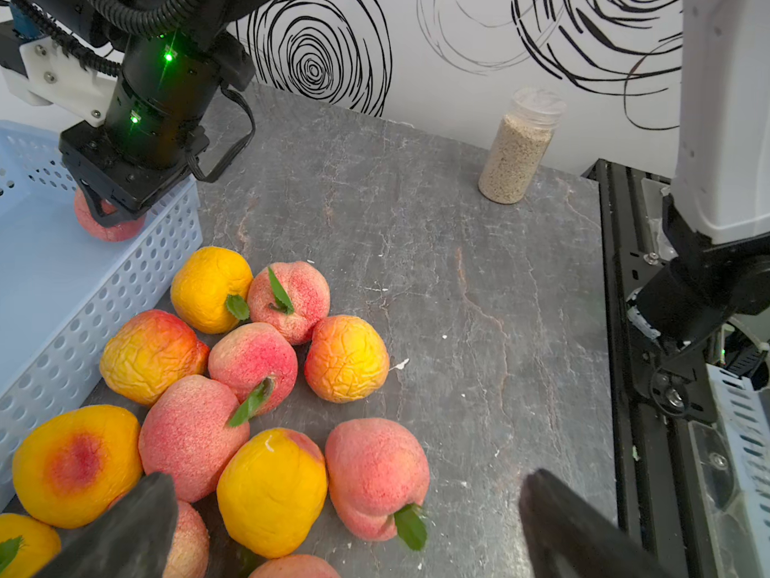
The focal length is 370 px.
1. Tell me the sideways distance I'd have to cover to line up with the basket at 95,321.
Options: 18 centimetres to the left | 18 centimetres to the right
18 centimetres to the left
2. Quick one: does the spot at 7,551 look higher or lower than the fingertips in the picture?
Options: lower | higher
lower
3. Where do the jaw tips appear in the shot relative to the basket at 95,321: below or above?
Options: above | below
below
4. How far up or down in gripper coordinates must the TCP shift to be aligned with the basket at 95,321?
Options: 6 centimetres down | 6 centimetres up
6 centimetres down
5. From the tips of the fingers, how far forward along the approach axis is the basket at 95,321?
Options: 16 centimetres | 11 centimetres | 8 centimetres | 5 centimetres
16 centimetres
